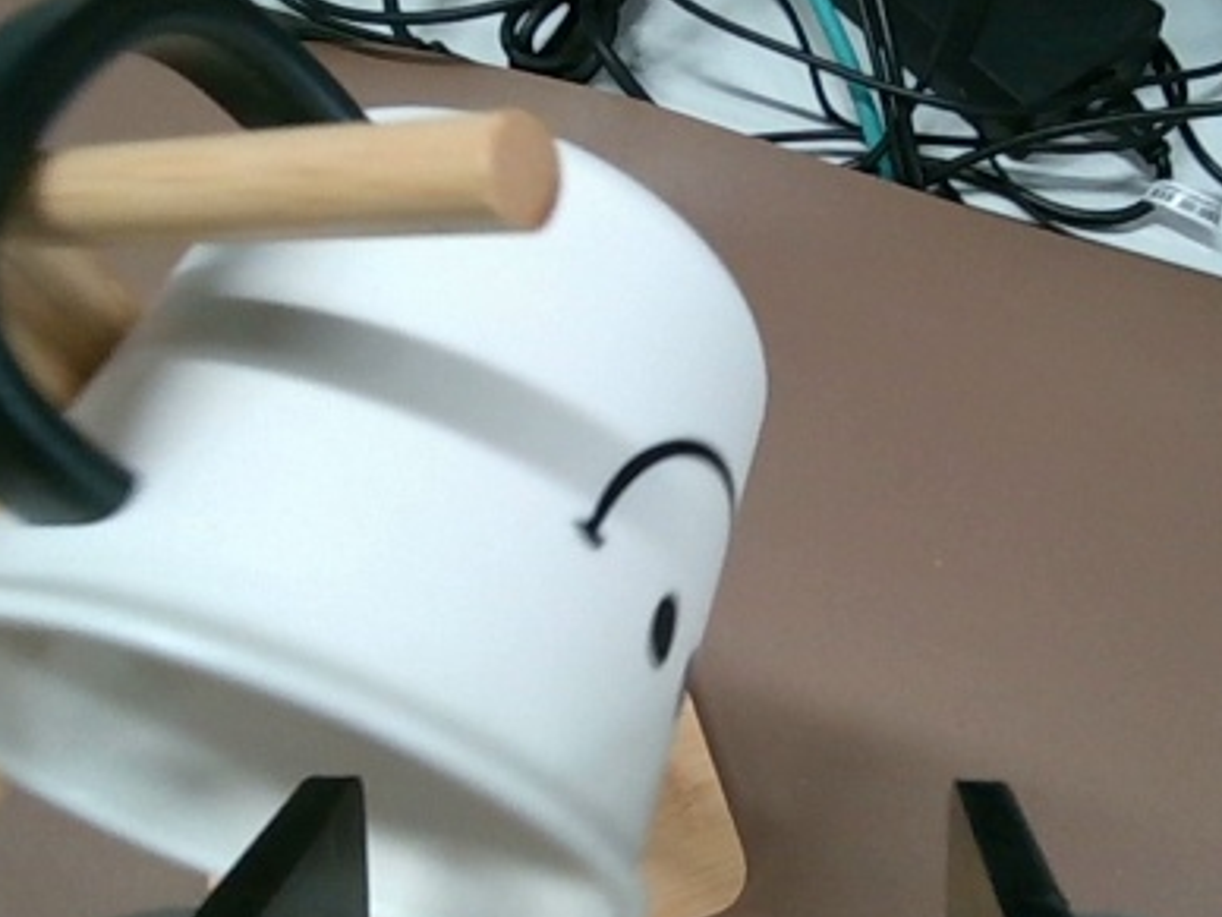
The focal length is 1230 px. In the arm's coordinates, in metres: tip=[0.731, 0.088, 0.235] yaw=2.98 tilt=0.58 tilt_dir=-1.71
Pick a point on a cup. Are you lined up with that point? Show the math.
Cup: at (379, 578)
Spot straight below the gripper: (654, 866)
Offset right in the image ≈ -0.021 m
Offset up in the image ≈ 0.018 m
Image right, in the arm's axes = (cos(yaw), sin(yaw)) = (cos(2.98), sin(2.98)) = (-0.987, 0.161)
Image up, in the arm's axes = (-sin(yaw), cos(yaw)) = (-0.161, -0.987)
Move = offset right · image right + offset up · image up = -0.021 · (-0.987, 0.161) + 0.018 · (-0.161, -0.987) = (0.018, -0.021) m
Goal = tip + move = (0.731, 0.088) + (0.018, -0.021) = (0.749, 0.067) m
Distance to move = √(0.018² + (-0.021)²) = 0.028 m
Lined up (within 0.02 m)? 0.028 ≥ 0.02, so no
